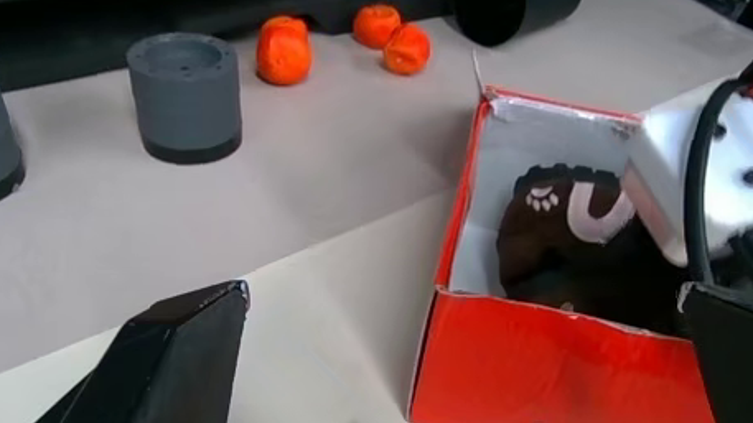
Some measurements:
Prompt: What would you say the width of the grey cylinder seen at 185,73 is?
1) 5.0in
2) 2.3in
Response: 2

Prompt: Which of the grey cylinder seen at 185,73 and the box is at the greater distance from the camera?
1) the box
2) the grey cylinder
Response: 2

